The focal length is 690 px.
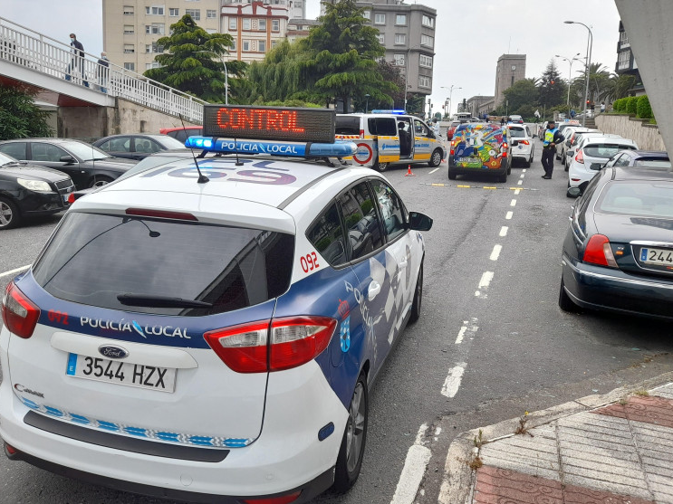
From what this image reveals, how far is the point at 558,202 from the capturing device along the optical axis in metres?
16.5

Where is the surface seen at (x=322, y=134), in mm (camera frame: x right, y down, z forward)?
(-98, -848, 4940)

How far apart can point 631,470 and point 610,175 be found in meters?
4.57

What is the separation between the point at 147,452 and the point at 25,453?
648 millimetres

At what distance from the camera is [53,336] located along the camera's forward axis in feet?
9.93

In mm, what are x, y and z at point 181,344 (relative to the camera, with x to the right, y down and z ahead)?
(-650, 387, 2864)

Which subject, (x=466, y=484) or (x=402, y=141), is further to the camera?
(x=402, y=141)

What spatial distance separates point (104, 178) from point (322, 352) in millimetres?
11636

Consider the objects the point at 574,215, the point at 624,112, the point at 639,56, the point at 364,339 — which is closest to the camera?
the point at 639,56

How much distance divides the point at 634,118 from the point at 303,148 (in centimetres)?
3360

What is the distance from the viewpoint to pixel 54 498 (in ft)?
11.3

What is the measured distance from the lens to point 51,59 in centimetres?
2340

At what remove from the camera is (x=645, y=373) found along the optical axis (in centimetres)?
557

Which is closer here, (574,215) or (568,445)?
(568,445)

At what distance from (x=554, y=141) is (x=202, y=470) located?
21.5 m

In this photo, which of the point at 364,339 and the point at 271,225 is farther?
the point at 364,339

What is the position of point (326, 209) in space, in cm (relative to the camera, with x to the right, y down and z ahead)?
(-5, -23, 368)

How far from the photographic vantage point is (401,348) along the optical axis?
19.4 feet

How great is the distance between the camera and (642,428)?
434 cm

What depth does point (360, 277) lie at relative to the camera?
12.8 ft

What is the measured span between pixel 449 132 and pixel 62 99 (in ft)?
50.2

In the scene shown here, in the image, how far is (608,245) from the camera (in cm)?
604

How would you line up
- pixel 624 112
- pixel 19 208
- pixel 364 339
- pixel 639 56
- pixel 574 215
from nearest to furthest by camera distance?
pixel 639 56 → pixel 364 339 → pixel 574 215 → pixel 19 208 → pixel 624 112
